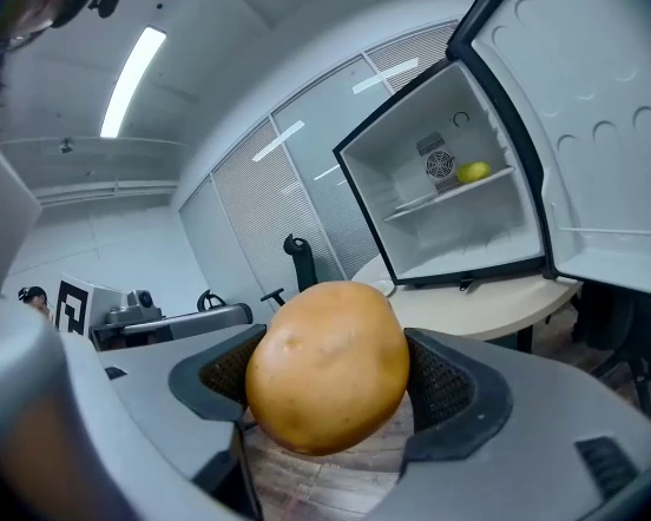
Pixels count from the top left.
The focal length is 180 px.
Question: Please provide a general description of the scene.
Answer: A gripper with dark-padded jaws holds a rounded, tan-orange object in an indoor room with pale walls and glass partitions. Behind it, a white box with dark trim rests on a pale, curved table, and a yellowish object sits on its inner shelf. Other equipment and part of a person's head are visible toward the left.

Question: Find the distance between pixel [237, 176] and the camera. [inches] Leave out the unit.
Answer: 71

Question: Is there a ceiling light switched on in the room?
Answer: Yes, one is lit.

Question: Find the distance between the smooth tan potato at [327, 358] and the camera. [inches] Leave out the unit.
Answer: 2

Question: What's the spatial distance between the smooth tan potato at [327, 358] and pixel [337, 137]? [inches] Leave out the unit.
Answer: 66

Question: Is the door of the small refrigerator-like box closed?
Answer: No, the door of the box is standing open.

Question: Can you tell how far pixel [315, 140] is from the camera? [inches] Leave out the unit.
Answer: 55

